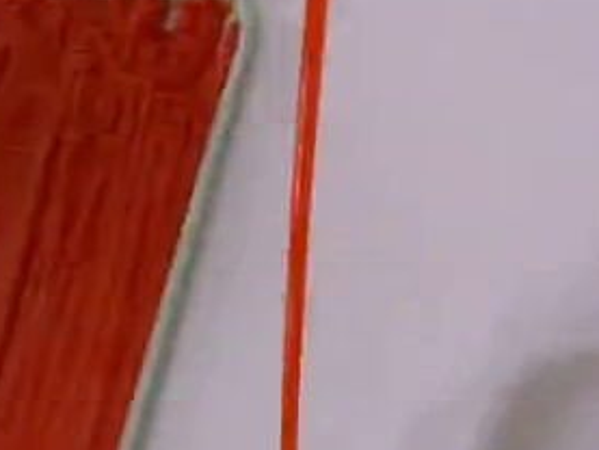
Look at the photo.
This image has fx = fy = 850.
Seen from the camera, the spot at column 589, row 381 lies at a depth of 31.1 cm.
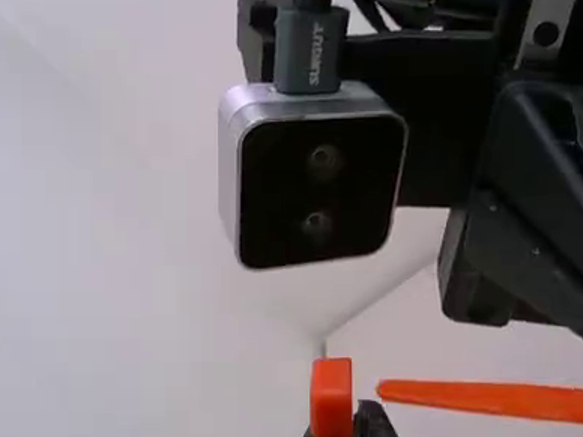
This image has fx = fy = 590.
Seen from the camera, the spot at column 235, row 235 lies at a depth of 14.2 cm.
